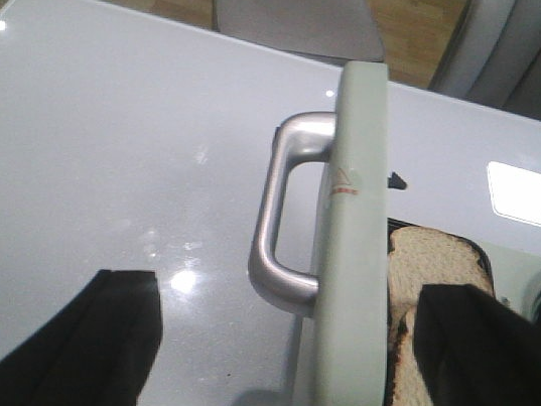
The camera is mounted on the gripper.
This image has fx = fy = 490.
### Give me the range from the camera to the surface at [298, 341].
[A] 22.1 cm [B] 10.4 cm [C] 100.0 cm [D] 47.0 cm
[D]

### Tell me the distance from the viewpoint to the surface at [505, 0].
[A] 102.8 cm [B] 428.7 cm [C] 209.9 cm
[A]

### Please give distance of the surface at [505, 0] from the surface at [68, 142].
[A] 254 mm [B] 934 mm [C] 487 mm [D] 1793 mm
[B]

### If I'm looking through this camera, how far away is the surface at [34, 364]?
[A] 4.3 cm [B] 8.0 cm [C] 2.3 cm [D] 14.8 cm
[B]

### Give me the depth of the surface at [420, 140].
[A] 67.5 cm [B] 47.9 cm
[A]

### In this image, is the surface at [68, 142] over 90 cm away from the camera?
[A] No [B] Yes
[A]

